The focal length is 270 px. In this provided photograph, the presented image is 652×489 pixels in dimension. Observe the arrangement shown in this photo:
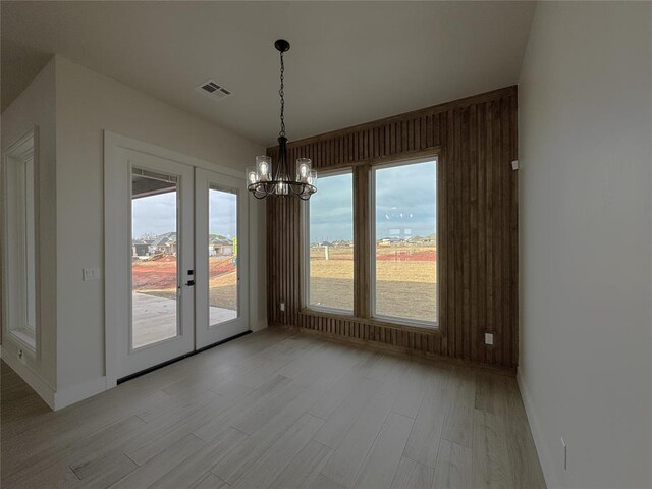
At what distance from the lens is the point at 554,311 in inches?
63.0

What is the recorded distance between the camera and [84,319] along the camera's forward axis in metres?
2.56

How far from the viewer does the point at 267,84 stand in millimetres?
2852

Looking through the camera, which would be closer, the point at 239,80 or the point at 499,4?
the point at 499,4

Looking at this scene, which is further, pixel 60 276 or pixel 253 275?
pixel 253 275

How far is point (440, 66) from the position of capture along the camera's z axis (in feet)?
8.46

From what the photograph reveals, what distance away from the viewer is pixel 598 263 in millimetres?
1039

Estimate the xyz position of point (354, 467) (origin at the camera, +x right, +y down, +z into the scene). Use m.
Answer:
(0.18, 1.45, 1.74)

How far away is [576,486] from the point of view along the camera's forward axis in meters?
1.21

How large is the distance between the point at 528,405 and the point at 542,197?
1.71 metres

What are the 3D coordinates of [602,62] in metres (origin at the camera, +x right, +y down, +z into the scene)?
(1.02, -0.67, 0.99)

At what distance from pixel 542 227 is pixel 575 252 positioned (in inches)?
26.3

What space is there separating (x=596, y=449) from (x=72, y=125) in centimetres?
416

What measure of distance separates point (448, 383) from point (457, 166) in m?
2.41

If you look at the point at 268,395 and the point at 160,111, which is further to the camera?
the point at 160,111

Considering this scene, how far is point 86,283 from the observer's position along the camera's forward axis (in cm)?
258

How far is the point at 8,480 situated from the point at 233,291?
2.64 m

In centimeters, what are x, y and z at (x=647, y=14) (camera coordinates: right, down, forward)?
(86, -62, 72)

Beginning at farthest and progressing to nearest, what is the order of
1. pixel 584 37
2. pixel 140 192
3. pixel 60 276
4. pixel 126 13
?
pixel 140 192
pixel 60 276
pixel 126 13
pixel 584 37

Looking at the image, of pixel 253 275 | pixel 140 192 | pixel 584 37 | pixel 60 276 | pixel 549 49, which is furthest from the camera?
pixel 253 275

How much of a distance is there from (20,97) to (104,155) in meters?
1.37

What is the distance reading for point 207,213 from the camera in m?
3.71

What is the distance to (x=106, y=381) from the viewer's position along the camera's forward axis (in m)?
2.67
